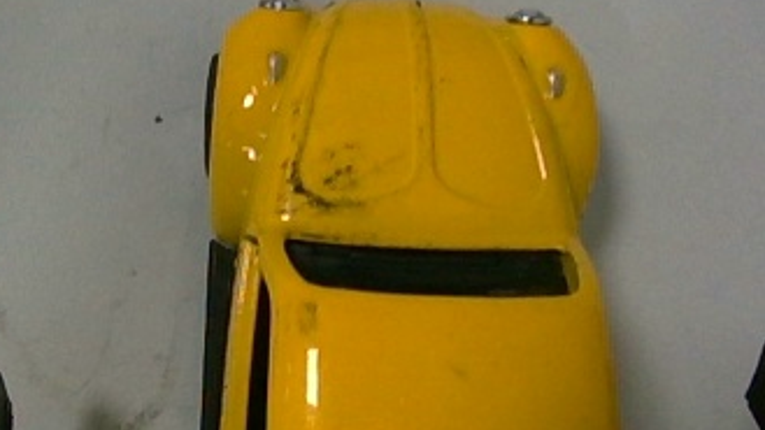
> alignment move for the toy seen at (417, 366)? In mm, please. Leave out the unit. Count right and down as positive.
(+7, -8)
